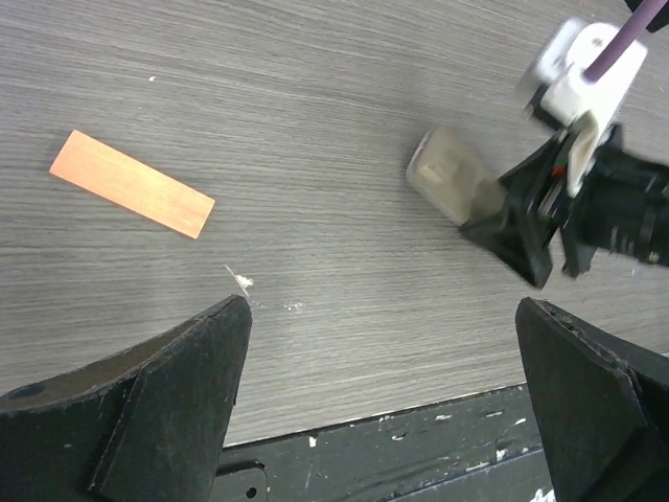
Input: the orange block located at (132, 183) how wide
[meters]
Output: My estimate is 0.026 m.
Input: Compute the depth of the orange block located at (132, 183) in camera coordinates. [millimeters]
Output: The depth is 238 mm.
